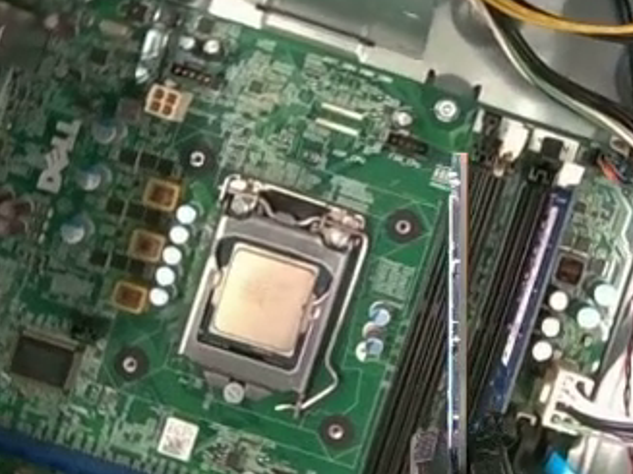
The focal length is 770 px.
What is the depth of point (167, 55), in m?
0.27
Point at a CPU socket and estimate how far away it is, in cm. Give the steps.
Location: (283, 267)
Edges: (249, 397), (303, 195)
Span in the image = √((303 − 249)² + (397 − 195)²) = 209 px
Physical span ≈ 7.2 cm
Distance = focal length × physical span / span in the image = 770 × 7.2 / 209 = 26.5 cm
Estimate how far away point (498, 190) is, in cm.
26.2
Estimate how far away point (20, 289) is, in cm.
26.5
